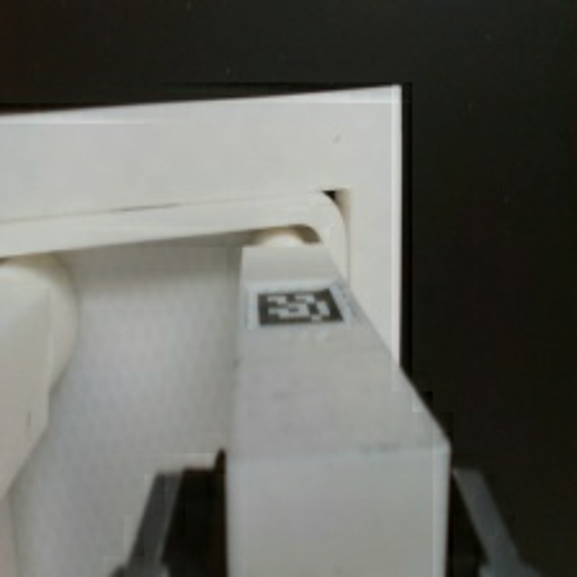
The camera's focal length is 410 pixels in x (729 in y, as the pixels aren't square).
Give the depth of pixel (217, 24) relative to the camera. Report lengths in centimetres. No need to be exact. roughly 17 centimetres
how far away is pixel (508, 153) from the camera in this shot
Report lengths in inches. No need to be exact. roughly 8 inches
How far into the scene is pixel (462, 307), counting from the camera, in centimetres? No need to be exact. roughly 20 centimetres
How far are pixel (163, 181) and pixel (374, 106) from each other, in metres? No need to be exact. roughly 0.08 metres
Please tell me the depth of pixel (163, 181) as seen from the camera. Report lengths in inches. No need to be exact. roughly 6 inches
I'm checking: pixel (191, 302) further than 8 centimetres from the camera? yes
